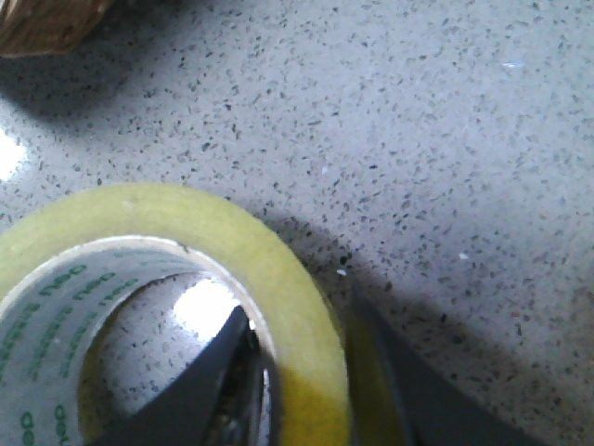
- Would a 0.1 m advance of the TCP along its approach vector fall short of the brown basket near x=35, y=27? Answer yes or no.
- no
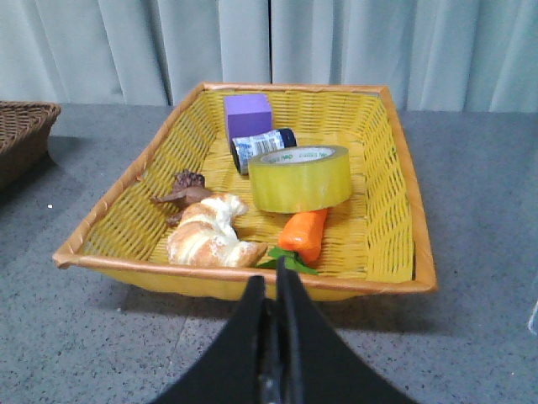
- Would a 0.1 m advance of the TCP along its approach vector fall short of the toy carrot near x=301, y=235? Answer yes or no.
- yes
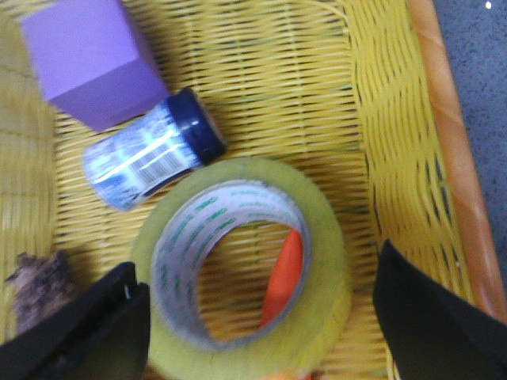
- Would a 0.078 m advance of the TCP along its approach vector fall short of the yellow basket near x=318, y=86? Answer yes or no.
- yes
